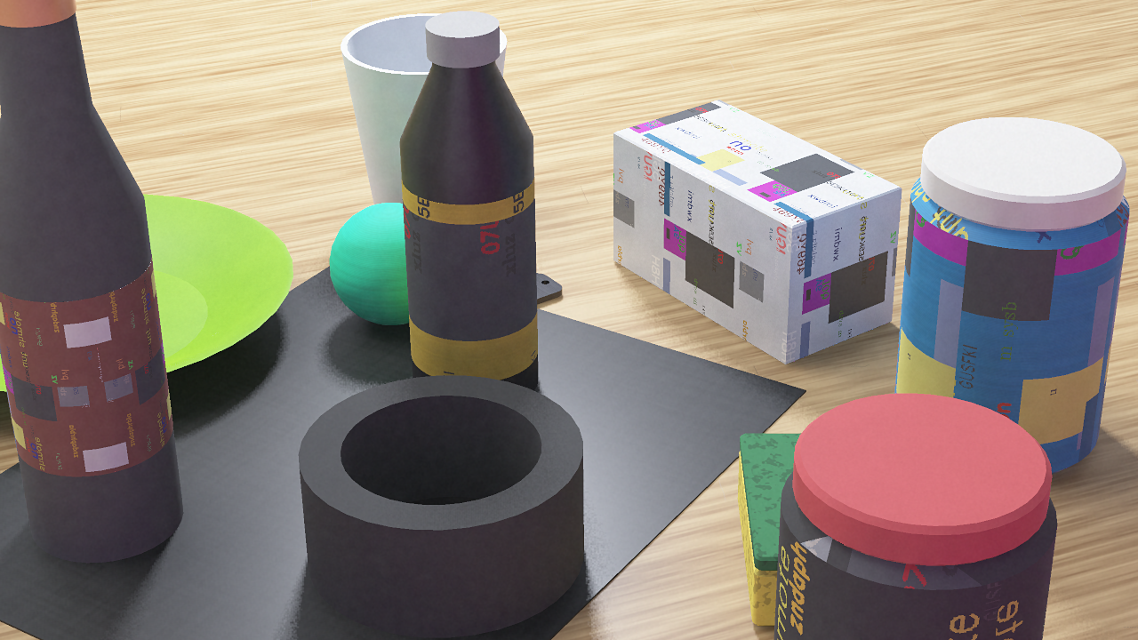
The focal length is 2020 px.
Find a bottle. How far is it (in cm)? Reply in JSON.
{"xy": [469, 212], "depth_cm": 82.8}
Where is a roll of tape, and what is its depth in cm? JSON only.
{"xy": [450, 545], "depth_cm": 71.9}
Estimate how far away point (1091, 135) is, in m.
0.811
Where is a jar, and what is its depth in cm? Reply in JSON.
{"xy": [915, 525], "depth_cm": 61.6}
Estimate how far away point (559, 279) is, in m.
0.983
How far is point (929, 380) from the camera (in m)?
0.816
